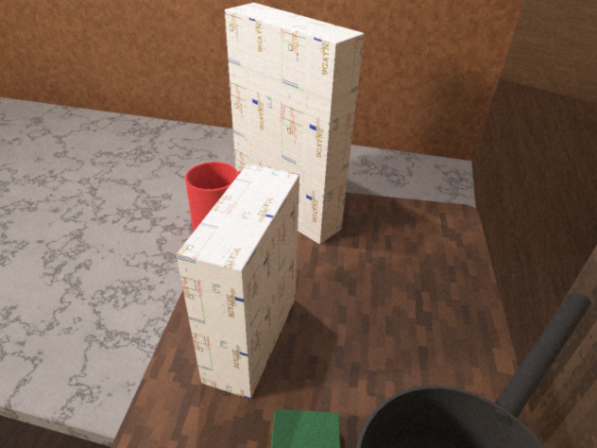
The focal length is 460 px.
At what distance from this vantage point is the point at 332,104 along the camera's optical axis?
23.24 inches

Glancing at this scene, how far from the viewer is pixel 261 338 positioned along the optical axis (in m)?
0.504

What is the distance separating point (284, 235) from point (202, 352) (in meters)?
0.155

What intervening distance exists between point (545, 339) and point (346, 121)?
357 mm

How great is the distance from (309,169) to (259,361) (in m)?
0.289

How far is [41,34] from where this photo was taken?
106.0 centimetres

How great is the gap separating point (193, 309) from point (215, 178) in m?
0.340

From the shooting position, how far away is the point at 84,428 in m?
0.485

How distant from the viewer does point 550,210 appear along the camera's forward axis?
2274 millimetres

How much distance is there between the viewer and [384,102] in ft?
3.180

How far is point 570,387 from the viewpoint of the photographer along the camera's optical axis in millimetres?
1008

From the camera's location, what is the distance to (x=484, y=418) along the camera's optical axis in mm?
435

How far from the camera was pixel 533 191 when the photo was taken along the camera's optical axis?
240.0cm

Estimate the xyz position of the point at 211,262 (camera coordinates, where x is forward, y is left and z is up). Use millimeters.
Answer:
(396, 76, -33)

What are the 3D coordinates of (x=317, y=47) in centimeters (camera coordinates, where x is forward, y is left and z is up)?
(56.3, -2.3, 21.3)

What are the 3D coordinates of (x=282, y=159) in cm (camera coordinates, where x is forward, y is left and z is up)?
(70.4, 2.4, 9.9)

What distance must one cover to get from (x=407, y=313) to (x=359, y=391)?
14.5 cm
